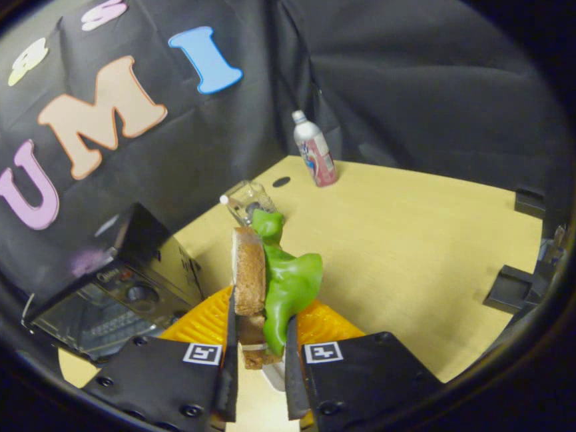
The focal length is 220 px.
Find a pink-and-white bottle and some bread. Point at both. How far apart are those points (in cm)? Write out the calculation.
Pink-and-white bottle: at (309, 139), depth ≈ 40.2 cm
Bread: at (247, 249), depth ≈ 11.6 cm
Difference across the image ≈ 19.3 cm
Depth difference = 40.2 - 11.6 = 28.6 cm
Total distance = √(difference across the image² + depth difference²) = √(19.3² + 28.6²) = 34.5 cm
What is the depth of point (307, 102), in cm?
75.3
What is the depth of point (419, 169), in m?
0.686
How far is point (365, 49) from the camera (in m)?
0.509
